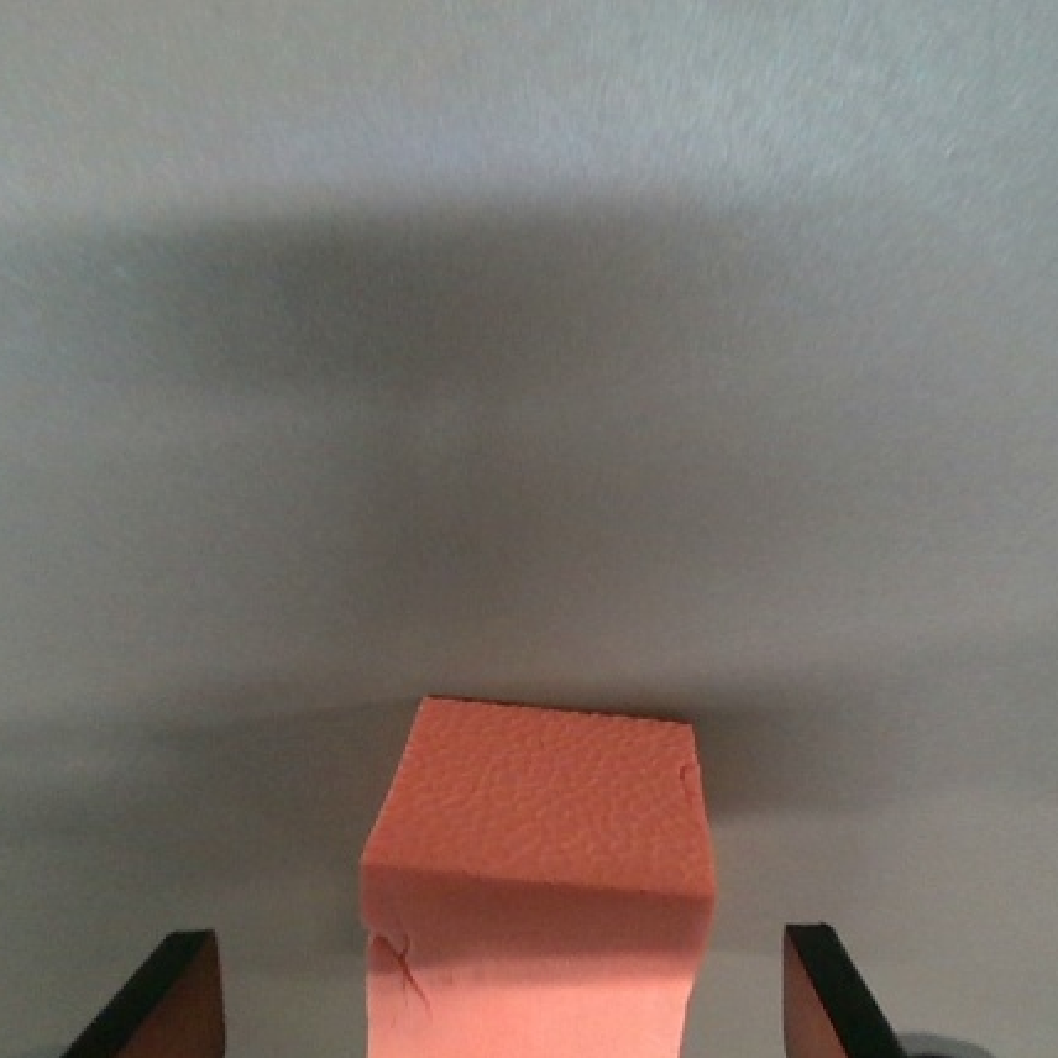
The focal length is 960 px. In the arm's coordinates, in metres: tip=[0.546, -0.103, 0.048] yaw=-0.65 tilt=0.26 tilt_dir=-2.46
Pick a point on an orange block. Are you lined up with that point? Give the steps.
Orange block: pixel (537, 854)
Where the gripper would land: (504, 945)
Offset right in the picture: about 0.006 m
Offset up in the picture: about 0.016 m
Picture right, in the arm's axes = (cos(yaw), sin(yaw)) = (cos(-0.65), sin(-0.65)) = (0.796, -0.605)
Picture up, in the arm's axes = (-sin(yaw), cos(yaw)) = (0.605, 0.796)
Move = offset right * picture right + offset up * picture up = 0.006 * (0.796, -0.605) + 0.016 * (0.605, 0.796) = (0.014, 0.009) m
New position = tip + move = (0.546, -0.103) + (0.014, 0.009) = (0.560, -0.094) m
Distance to move = sqrt(0.014^2 + 0.009^2) = 0.017 m
Lined up (within 0.02 m)? 0.017 < 0.02, so yes
